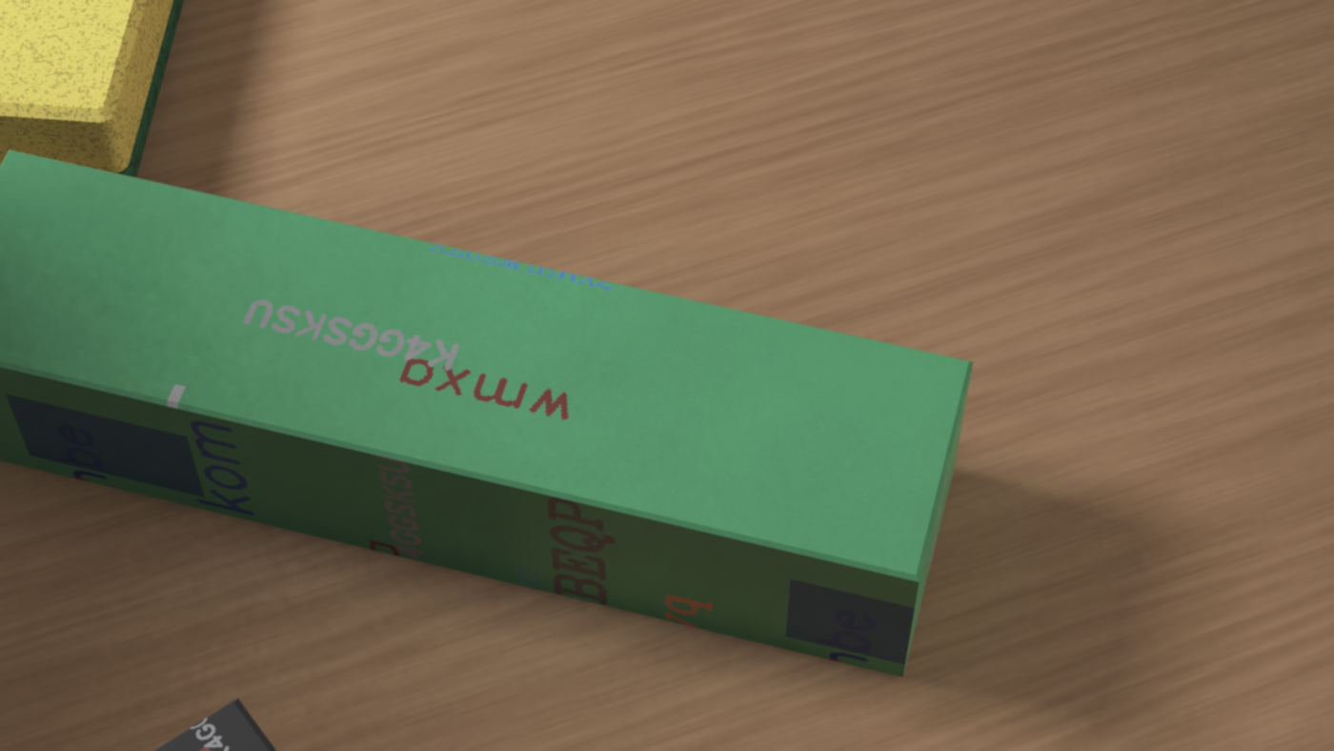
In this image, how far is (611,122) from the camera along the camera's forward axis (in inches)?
21.48

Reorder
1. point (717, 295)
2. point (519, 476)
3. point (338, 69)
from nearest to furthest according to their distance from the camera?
point (519, 476), point (717, 295), point (338, 69)

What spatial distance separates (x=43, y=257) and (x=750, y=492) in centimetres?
14.4

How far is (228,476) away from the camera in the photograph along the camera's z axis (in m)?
0.475

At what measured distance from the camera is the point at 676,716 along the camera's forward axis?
0.465 meters

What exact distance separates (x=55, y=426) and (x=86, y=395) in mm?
17

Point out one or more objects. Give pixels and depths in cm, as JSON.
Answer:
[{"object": "box", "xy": [474, 411], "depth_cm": 45.8}]

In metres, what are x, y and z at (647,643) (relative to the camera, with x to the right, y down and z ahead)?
(-0.004, 0.051, 0.473)

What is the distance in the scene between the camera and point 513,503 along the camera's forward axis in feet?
1.490

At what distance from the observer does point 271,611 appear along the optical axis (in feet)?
1.566

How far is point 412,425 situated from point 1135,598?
14.3 centimetres

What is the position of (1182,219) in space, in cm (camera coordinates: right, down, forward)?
(11.0, -3.3, 53.0)

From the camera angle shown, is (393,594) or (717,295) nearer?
(393,594)

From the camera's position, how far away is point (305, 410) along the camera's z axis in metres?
0.458

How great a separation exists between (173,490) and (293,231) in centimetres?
5.6

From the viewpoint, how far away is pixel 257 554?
48.4cm

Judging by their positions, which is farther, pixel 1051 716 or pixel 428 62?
pixel 428 62

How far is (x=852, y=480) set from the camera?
17.68 inches
